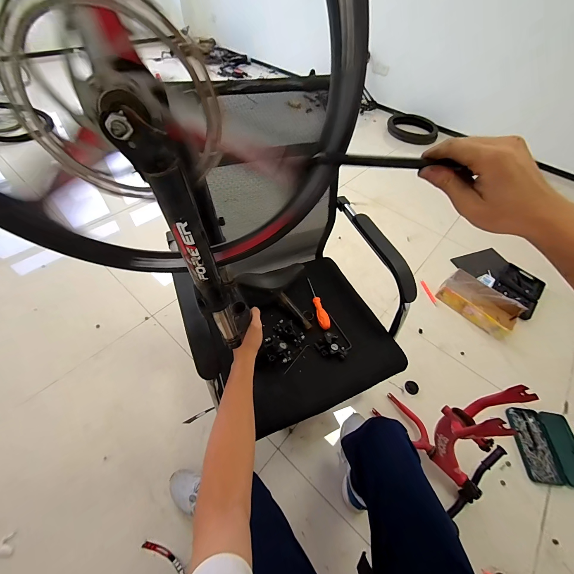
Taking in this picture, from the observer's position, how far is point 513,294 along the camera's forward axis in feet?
4.667

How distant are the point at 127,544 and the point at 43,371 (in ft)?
2.386

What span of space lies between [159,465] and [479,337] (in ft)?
4.729

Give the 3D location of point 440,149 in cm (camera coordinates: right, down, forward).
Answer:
(15.0, -13.4, 26.0)

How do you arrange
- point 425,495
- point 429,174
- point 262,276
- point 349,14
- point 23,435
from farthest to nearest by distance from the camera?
point 23,435 > point 262,276 > point 425,495 > point 429,174 > point 349,14

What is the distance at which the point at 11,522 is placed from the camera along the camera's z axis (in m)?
0.802

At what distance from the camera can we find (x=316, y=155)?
0.276 meters

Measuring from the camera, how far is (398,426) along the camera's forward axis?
582 millimetres

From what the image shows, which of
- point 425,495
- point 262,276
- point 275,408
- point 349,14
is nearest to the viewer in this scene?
point 349,14

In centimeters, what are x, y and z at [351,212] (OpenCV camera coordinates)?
(19.4, -22.3, 80.1)

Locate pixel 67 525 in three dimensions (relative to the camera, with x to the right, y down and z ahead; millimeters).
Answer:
(-649, 705, 809)

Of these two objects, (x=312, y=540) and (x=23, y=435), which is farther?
(x=23, y=435)

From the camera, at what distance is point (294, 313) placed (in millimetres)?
760

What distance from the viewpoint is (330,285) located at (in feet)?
2.767

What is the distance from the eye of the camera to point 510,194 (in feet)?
0.783

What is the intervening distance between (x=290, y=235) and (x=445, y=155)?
2.167 ft

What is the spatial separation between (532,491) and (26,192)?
152.4cm

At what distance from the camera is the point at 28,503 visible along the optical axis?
83.9 cm

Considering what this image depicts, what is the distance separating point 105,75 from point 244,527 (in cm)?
46.7

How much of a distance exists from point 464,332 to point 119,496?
4.953 ft

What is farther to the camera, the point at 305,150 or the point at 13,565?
the point at 13,565

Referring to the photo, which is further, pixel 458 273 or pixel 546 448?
pixel 458 273

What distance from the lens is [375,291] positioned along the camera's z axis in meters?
1.433
